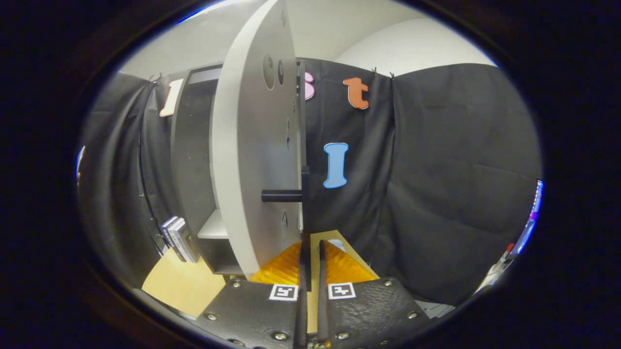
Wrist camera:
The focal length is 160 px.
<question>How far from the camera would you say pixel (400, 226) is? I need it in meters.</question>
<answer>Around 1.064 meters.</answer>
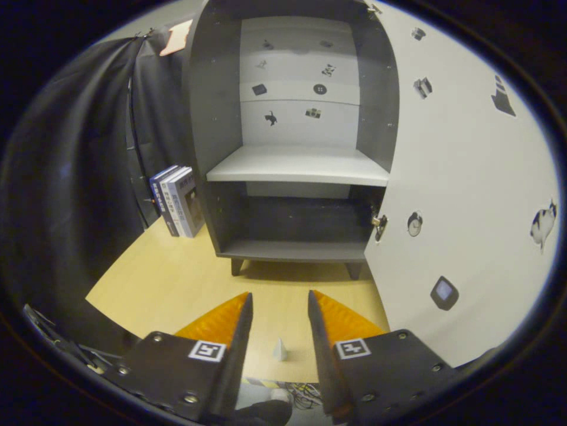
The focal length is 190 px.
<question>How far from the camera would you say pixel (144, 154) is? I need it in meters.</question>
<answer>Around 0.735 meters.</answer>
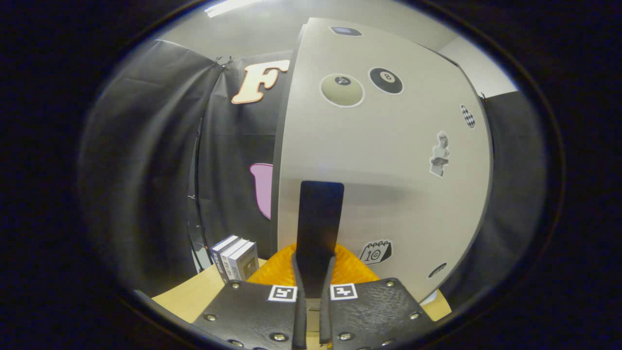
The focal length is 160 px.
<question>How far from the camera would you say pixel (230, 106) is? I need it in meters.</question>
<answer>Around 0.630 meters.</answer>
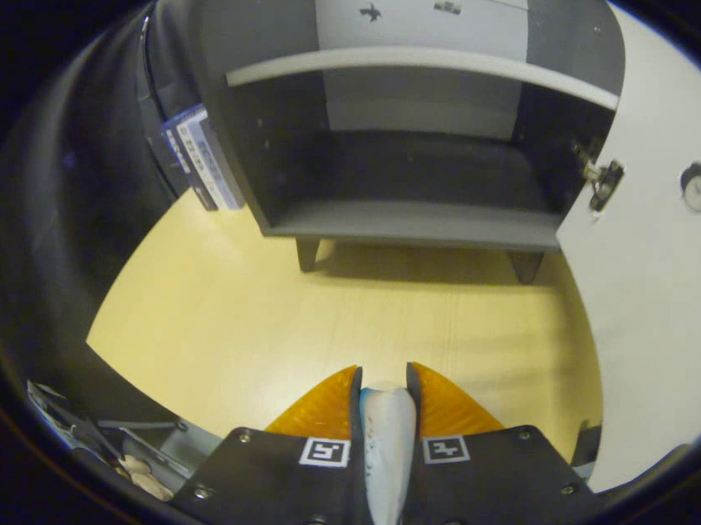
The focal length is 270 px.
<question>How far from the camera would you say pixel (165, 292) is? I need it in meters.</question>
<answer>Around 0.436 meters.</answer>
